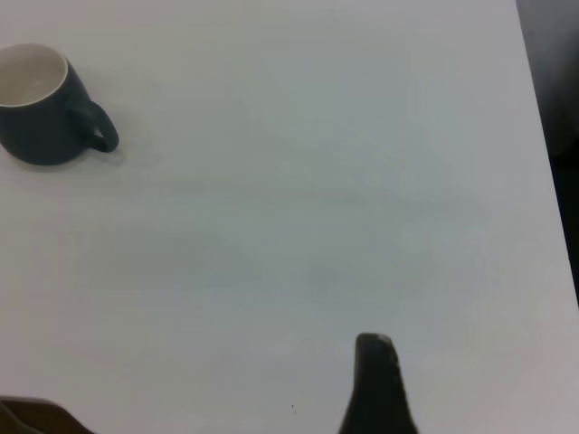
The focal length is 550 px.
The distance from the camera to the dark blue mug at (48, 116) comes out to 49.8 centimeters.
